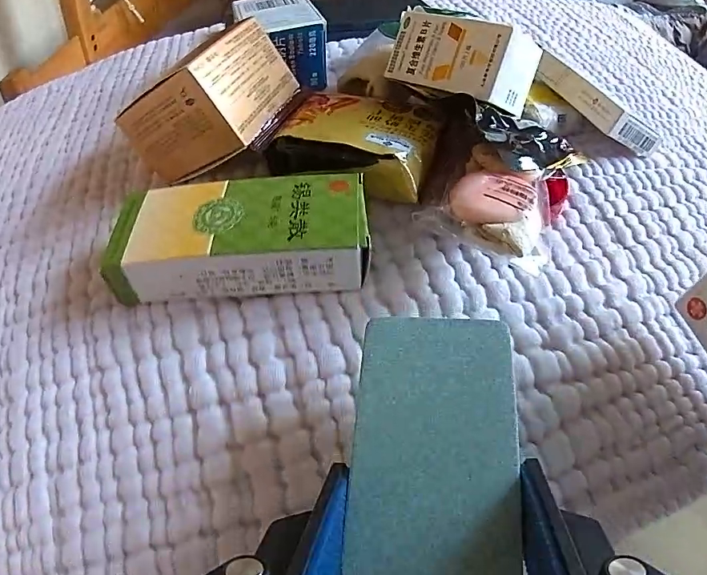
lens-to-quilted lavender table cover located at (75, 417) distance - 0.16 meters
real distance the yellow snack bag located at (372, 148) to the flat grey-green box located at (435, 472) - 0.13 meters
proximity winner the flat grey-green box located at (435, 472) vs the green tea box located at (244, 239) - the flat grey-green box
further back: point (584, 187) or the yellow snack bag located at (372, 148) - point (584, 187)
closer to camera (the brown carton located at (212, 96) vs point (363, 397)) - point (363, 397)
